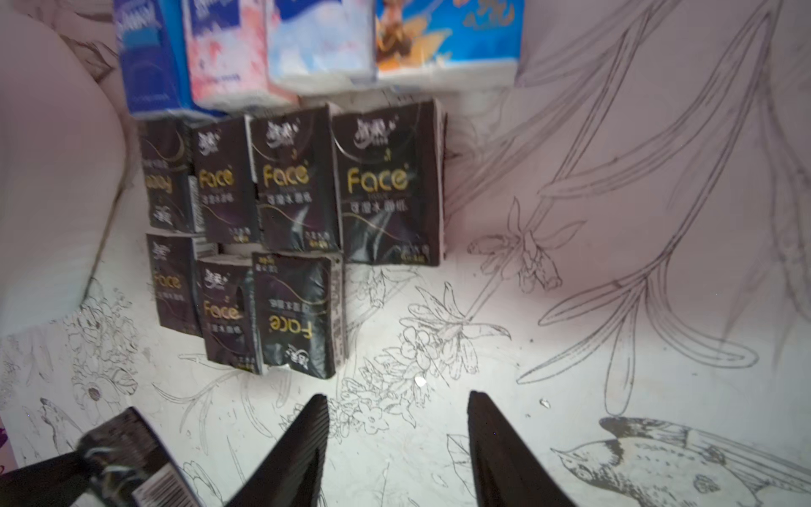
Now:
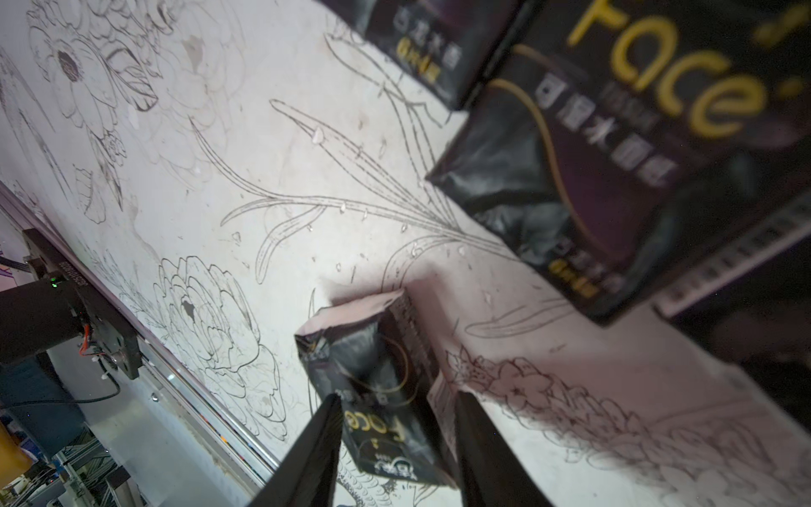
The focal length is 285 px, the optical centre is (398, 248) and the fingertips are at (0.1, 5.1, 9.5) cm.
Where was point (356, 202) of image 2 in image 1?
[219, 378]
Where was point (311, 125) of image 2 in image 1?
[193, 357]
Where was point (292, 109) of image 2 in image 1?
[186, 354]
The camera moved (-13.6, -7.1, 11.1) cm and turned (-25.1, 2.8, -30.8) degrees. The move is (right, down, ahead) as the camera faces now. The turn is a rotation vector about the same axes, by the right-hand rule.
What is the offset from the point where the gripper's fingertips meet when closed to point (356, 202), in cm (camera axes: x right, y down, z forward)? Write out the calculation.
Same point in image 1: (219, 378)
Lens distortion: small
Corrected for the turn = (219, 378) rotated by (25.1, -2.8, 30.8) degrees = (195, 141)
Shift in x = 195 - 356 = -161 px
Pixels from centre = 195 - 398 = -203 px
Depth = (focal length * move right - pixels from centre * move ahead) / shift = (285 * (-13.6) - (-203) * 11.1) / (-161) = (-3876 - (-2253.3)) / (-161) = -1622.7 / (-161) = 10.1 cm
Right of the camera = (x - centre x) * depth / focal length = (356 - 398) * 10.1 / 285 = -1.5 cm
Down from the camera = (y - centre y) * depth / focal length = (202 - 248) * 10.1 / 285 = -1.6 cm
From the fingertips = (right, down, depth) - fingertips = (-1.5, -1.6, 10.1) - (0.1, 5.1, 9.5) = (-1.6, -6.7, 0.6) cm
If I closed now, would that point be between the fingertips? no
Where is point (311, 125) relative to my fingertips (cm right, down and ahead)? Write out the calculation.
Same point in image 1: (193, 357)
Lens distortion: small
Corrected for the turn = (193, 357) rotated by (25.1, -2.8, 30.8) degrees = (173, 106)
Shift in x = 173 - 311 = -138 px
Pixels from centre = 173 - 398 = -225 px
Depth = (focal length * move right - pixels from centre * move ahead) / shift = (285 * (-13.6) - (-225) * 11.1) / (-138) = (-3876 - (-2497.5)) / (-138) = -1378.5 / (-138) = 10.0 cm
Right of the camera: about -3.1 cm
Down from the camera: about -4.0 cm
From the fingertips = (right, down, depth) - fingertips = (-3.1, -4.0, 10.0) - (0.1, 5.1, 9.5) = (-3.2, -9.1, 0.5) cm
If I closed now, would that point be between the fingertips? no
